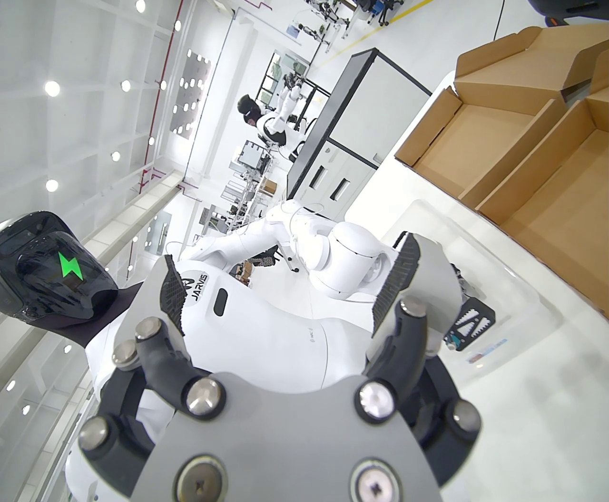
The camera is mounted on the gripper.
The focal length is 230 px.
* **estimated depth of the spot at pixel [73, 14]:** 233 centimeters
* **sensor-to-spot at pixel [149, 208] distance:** 471 centimeters
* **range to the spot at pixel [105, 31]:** 284 centimeters
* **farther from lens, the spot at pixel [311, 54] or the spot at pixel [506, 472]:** The spot at pixel [311, 54]
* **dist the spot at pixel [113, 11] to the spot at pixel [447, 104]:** 444 centimeters
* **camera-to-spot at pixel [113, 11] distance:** 274 centimeters
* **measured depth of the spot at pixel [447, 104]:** 58 centimeters
